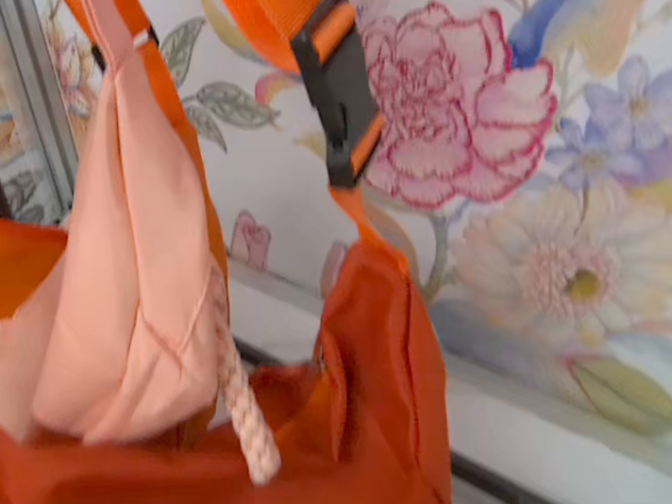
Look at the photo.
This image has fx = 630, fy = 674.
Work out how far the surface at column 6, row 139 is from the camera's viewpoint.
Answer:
Approx. 636 mm.
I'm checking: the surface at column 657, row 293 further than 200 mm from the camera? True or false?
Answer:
True.
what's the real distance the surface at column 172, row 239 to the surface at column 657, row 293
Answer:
Approx. 295 mm.
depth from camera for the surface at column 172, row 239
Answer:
Approx. 234 mm.
